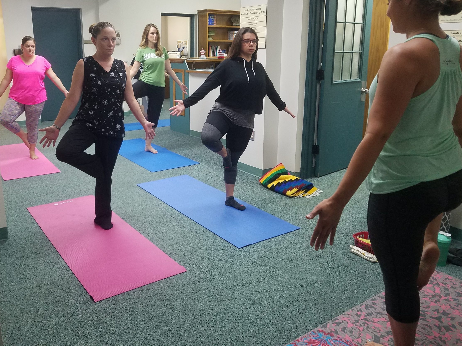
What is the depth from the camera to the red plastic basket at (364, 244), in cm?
263.1
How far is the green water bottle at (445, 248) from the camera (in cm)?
241.0
